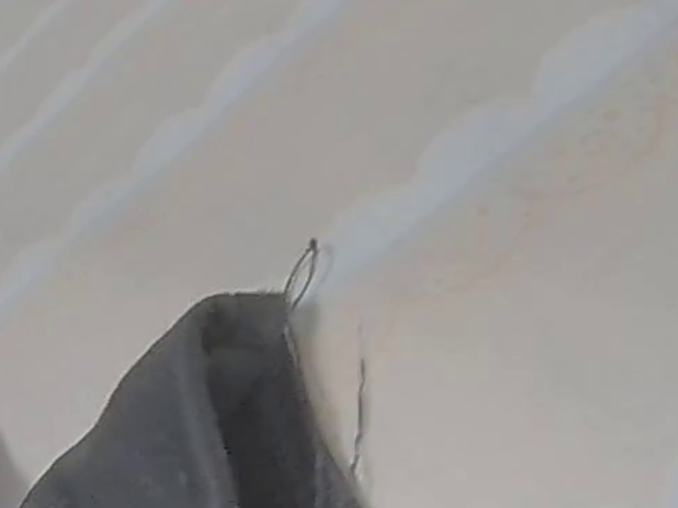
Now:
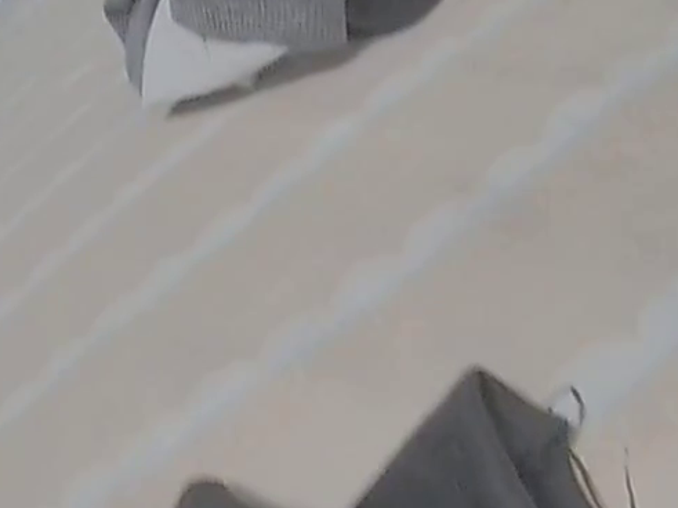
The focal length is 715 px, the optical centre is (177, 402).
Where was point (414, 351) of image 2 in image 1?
[191, 215]
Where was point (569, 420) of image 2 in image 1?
[303, 300]
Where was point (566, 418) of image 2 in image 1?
[300, 300]
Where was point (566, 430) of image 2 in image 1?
[306, 300]
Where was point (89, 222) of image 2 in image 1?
out of view
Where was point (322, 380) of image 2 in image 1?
[104, 251]
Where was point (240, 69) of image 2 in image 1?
out of view
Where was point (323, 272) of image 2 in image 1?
[130, 132]
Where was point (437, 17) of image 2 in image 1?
out of view
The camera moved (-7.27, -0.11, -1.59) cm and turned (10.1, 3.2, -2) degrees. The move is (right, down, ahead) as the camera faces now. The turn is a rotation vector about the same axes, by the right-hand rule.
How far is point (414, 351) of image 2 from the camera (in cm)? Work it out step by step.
Match in image 1: (191, 215)
Lens distortion: too large to triangulate
Estimated depth ≈ 19.5 cm
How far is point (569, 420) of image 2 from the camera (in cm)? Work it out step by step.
Match in image 1: (303, 300)
Lens distortion: too large to triangulate
Estimated depth ≈ 15.6 cm
